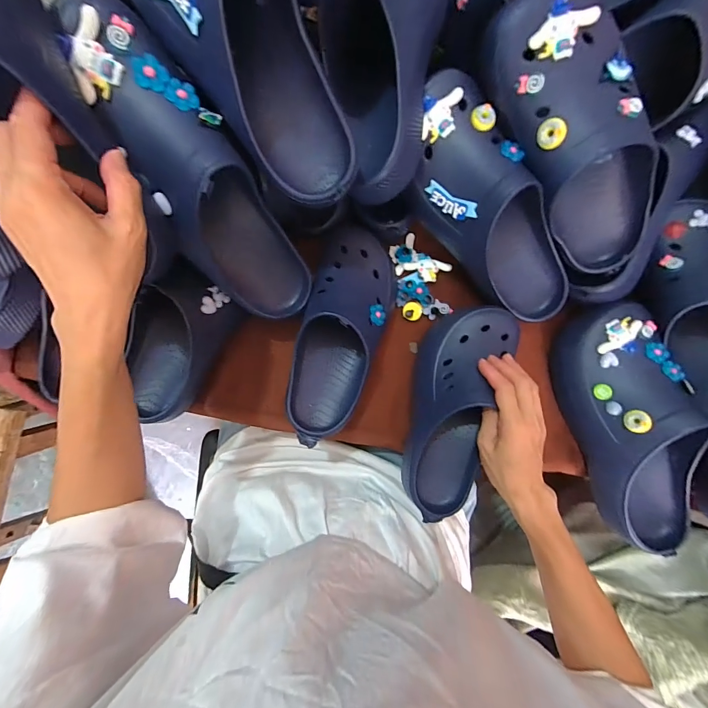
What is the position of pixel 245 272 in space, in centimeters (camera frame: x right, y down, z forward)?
(-12.0, -9.1, 39.0)

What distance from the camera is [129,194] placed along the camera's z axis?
235mm

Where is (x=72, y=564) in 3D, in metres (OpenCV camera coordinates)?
(-0.197, 0.148, 0.245)

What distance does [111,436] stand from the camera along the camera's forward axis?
280 mm

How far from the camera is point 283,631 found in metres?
0.23

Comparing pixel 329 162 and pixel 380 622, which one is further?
pixel 329 162

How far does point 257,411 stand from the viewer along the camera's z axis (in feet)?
1.46

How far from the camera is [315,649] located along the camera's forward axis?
0.707 feet

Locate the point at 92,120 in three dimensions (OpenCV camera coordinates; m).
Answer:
(-0.192, -0.171, 0.257)

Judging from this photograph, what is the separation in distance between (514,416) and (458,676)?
8.44 inches

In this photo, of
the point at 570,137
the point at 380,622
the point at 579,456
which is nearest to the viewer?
the point at 380,622

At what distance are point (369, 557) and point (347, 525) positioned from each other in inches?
2.38

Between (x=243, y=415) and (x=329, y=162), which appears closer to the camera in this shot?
(x=329, y=162)

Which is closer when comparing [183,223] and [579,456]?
[183,223]

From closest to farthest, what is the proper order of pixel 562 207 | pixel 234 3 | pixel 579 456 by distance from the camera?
pixel 234 3 → pixel 562 207 → pixel 579 456

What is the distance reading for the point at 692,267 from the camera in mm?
433

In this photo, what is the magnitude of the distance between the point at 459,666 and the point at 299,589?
0.12 metres

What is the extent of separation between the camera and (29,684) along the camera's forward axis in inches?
7.26

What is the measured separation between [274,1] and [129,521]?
17.95 inches

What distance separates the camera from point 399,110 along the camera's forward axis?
32.9 cm

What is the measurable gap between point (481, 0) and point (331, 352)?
439 millimetres

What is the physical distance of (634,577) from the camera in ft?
2.03

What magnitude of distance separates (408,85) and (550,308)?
30.6 centimetres
